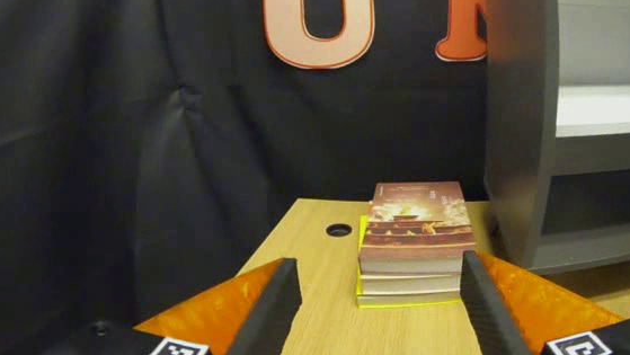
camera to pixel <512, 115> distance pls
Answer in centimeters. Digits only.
43.0
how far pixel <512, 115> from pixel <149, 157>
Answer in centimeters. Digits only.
79.6
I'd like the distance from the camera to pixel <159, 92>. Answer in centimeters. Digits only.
82.7
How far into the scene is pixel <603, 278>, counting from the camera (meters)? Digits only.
0.424
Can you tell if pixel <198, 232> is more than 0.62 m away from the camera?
yes
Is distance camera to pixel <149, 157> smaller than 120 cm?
yes
